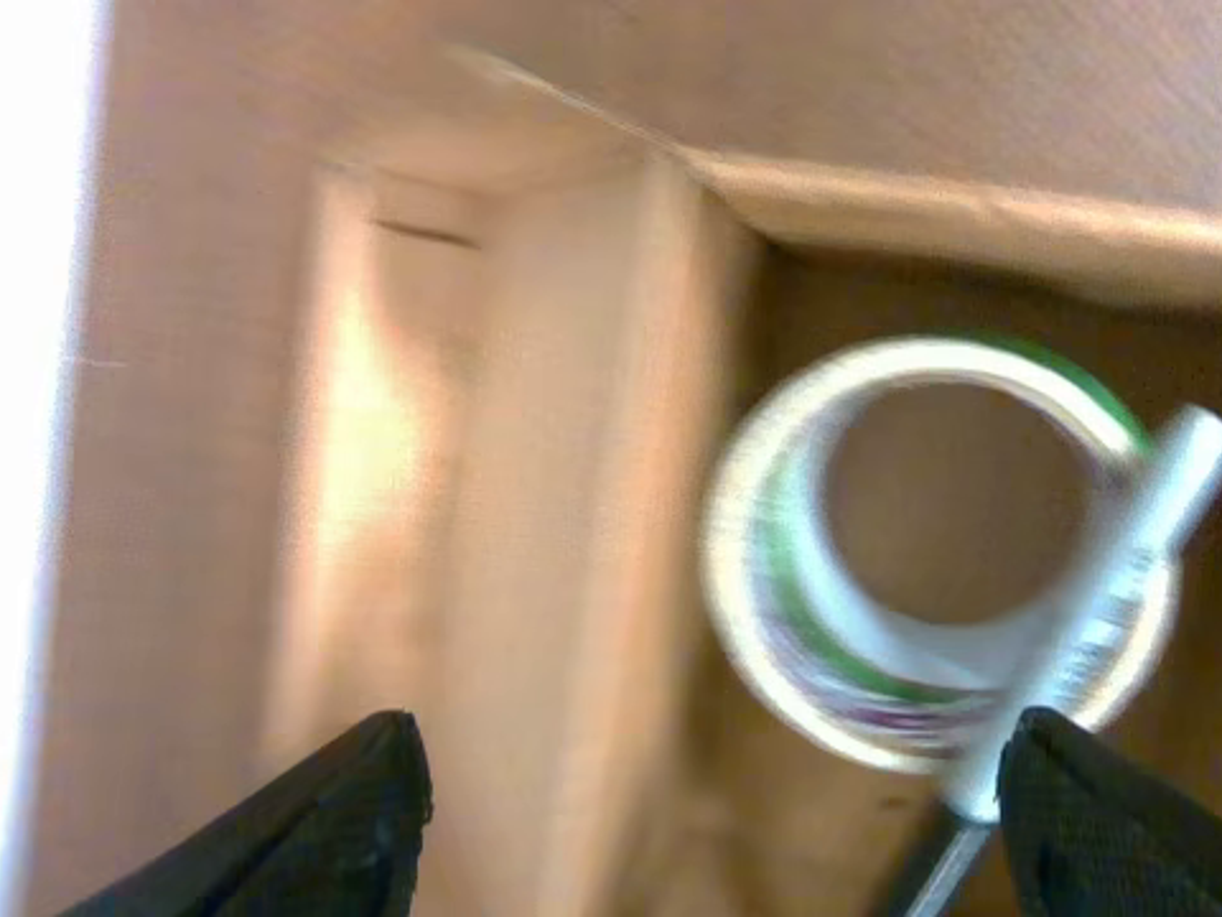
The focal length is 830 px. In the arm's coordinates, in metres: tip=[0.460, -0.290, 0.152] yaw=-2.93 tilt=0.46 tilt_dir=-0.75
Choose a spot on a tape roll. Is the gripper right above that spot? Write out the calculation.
Tape roll: at (874, 678)
Where the gripper would land: (868, 536)
Offset right in the picture ≈ 0.008 m
Offset up in the picture ≈ -0.023 m
Picture right, in the arm's axes = (cos(yaw), sin(yaw)) = (cos(-2.93), sin(-2.93)) = (-0.978, -0.210)
Picture up, in the arm's axes = (-sin(yaw), cos(yaw)) = (0.210, -0.978)
Move = offset right · picture right + offset up · picture up = 0.008 · (-0.978, -0.210) + (-0.023) · (0.210, -0.978) = (-0.013, 0.021) m
Goal = tip + move = (0.460, -0.290) + (-0.013, 0.021) = (0.447, -0.269) m
Length of the move = √((-0.013)² + 0.021²) = 0.025 m
Lined up (within 0.02 m)? 0.025 ≥ 0.02, so no
